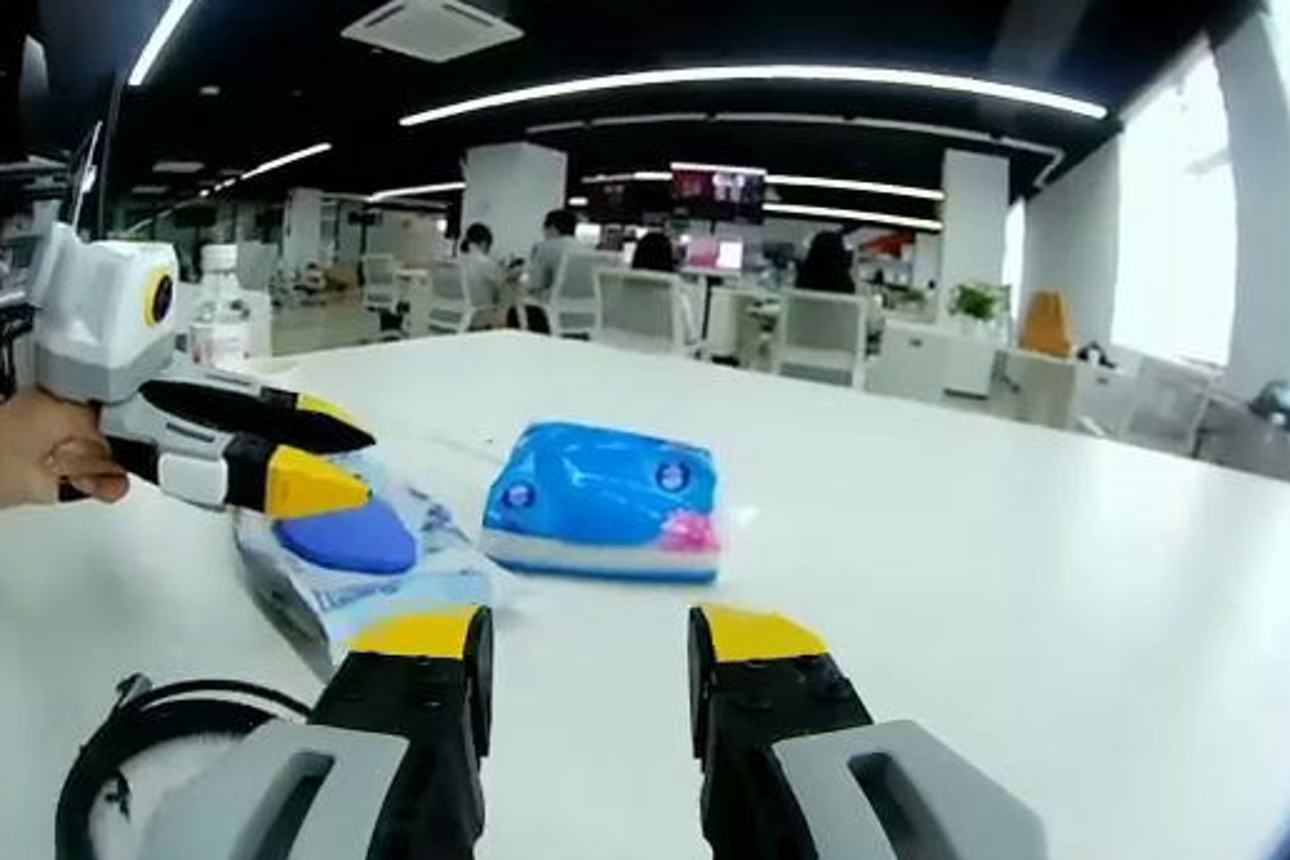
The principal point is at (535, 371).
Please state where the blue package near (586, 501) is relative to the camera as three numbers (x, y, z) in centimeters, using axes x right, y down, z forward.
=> (0.2, 6.9, 28.1)
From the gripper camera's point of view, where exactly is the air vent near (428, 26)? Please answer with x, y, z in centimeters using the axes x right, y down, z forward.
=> (-108.8, -245.2, 307.7)
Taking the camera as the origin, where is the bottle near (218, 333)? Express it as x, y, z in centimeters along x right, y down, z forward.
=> (-29.5, -3.1, 35.8)
